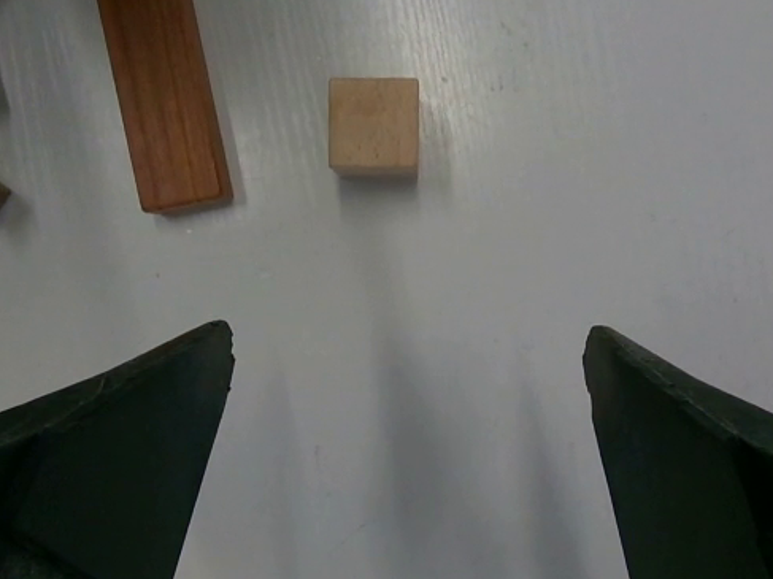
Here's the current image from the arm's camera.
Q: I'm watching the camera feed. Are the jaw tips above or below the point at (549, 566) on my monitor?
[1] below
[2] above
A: [2] above
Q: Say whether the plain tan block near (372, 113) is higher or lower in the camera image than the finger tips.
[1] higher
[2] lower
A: [1] higher
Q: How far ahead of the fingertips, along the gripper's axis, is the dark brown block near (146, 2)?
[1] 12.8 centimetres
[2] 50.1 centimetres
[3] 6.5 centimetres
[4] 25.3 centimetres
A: [1] 12.8 centimetres
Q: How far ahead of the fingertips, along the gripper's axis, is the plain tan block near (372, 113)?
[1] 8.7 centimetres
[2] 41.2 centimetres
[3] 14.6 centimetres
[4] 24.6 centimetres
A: [1] 8.7 centimetres
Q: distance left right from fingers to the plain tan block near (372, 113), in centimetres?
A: 1.4 centimetres to the left
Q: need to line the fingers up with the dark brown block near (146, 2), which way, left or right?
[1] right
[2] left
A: [2] left
